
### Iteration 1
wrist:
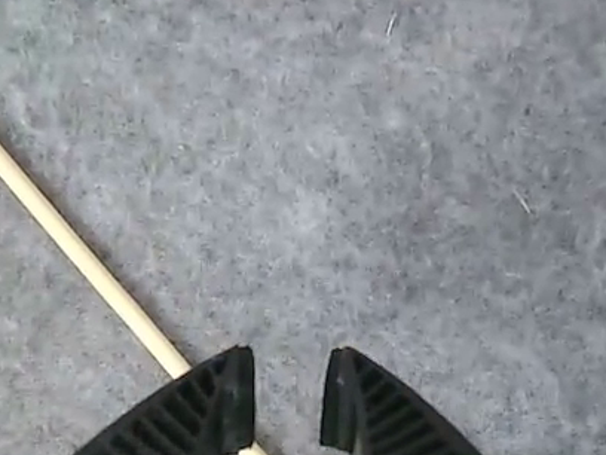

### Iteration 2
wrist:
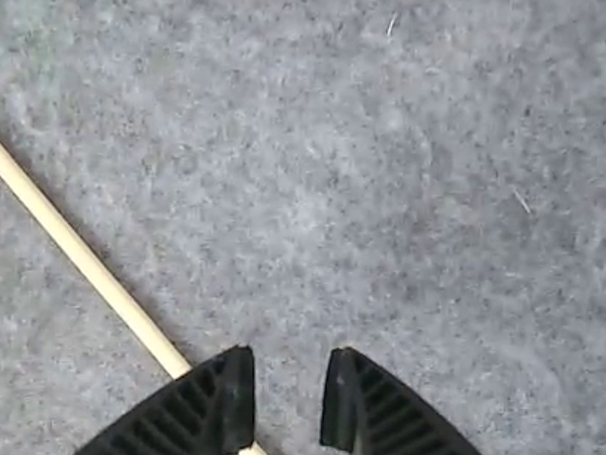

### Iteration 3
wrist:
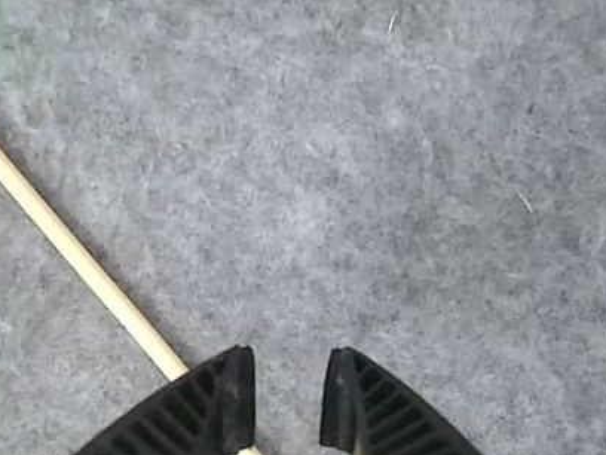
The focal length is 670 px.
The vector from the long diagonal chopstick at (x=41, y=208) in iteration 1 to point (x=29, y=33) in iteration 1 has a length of 4.9 cm.
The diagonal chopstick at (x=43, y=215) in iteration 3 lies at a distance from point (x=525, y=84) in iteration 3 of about 13.2 cm.
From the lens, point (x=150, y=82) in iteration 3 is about 18.3 cm away.
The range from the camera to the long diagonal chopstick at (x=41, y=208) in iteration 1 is 18.5 cm.
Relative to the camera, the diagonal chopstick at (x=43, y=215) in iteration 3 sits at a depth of 18.2 cm.
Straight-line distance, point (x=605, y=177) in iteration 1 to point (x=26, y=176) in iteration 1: 15.5 cm.
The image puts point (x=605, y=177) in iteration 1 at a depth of 17.4 cm.
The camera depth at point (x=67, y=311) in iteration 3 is 18.2 cm.
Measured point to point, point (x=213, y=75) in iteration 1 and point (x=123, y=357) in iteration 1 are 8.1 cm apart.
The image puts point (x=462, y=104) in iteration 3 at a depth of 17.6 cm.
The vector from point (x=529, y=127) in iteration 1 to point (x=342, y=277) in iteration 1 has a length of 6.3 cm.
